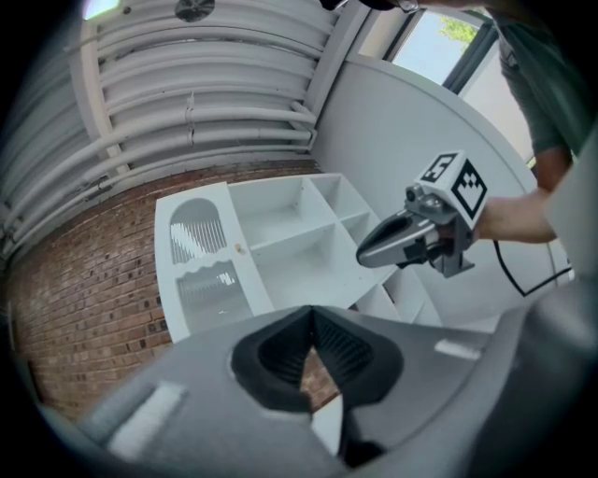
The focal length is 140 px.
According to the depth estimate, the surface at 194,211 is 45.0 cm from the camera.
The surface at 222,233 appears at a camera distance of 44.0 cm.
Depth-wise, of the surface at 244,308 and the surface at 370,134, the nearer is the surface at 244,308.
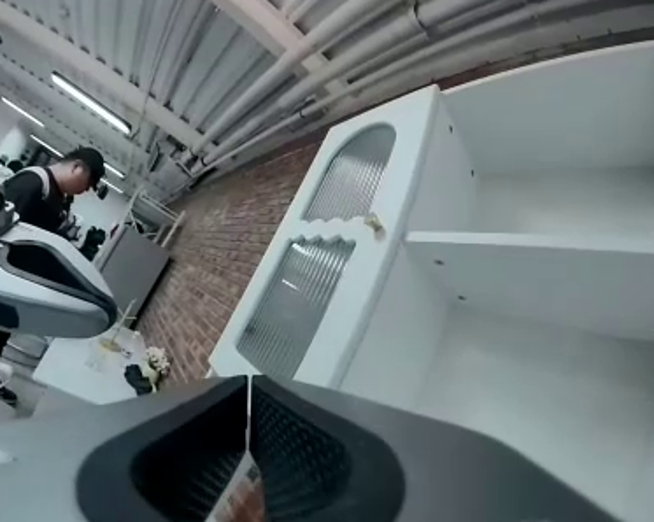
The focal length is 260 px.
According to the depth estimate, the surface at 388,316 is 37.7 cm from the camera.
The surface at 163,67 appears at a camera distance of 187.9 cm.
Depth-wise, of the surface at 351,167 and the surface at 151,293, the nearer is the surface at 351,167.
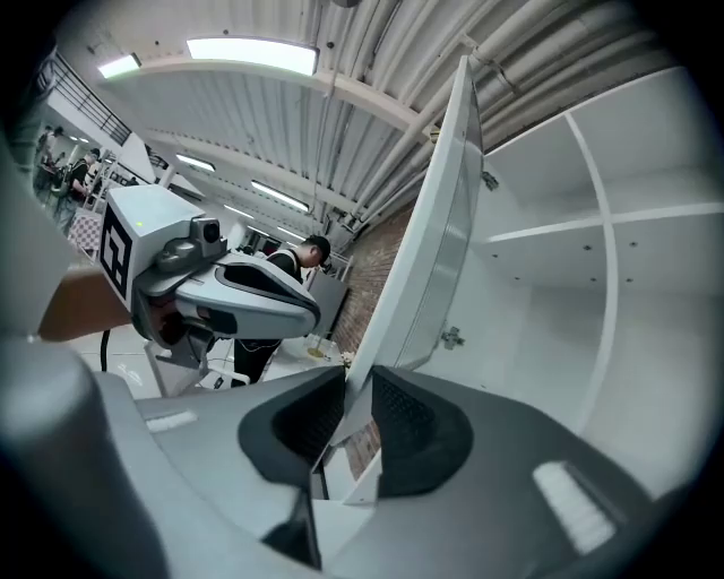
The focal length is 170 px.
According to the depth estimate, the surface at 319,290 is 249.9 cm from the camera.
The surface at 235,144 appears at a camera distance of 216.1 cm.
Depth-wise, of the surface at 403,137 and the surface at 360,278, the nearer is the surface at 403,137.
